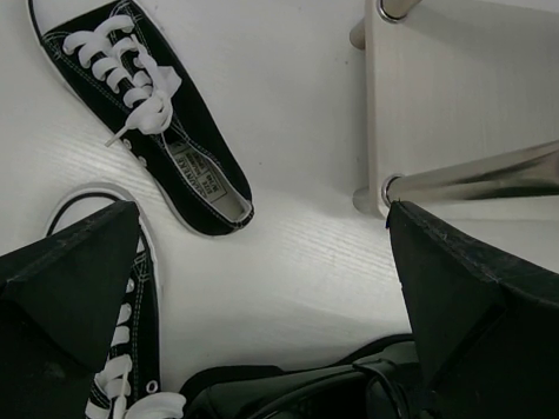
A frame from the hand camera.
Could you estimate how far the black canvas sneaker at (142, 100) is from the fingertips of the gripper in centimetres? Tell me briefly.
Something like 19 cm.
